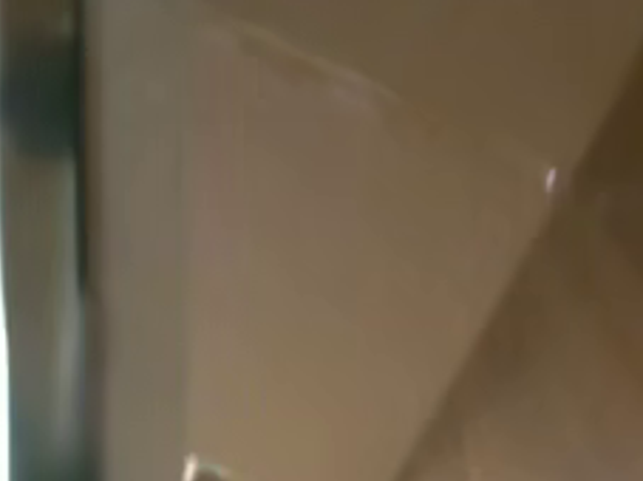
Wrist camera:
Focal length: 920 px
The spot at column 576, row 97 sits 0.771 m from the camera.
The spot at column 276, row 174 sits 0.811 m from the camera.
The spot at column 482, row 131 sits 0.786 m from the camera.
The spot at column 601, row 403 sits 0.584 m from the camera.
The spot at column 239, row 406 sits 0.890 m from the camera.
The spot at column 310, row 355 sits 0.868 m from the camera.
